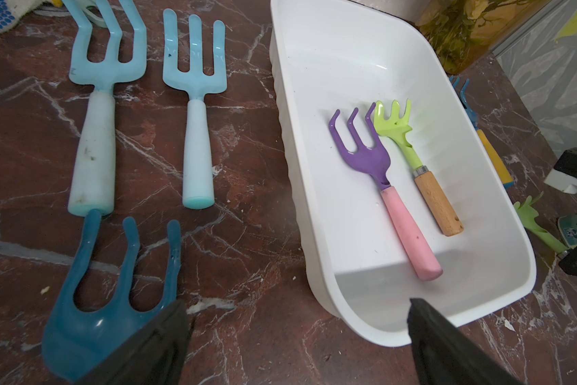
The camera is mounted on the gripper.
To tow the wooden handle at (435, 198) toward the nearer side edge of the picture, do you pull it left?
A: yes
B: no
B
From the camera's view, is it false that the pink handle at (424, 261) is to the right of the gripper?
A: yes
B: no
B
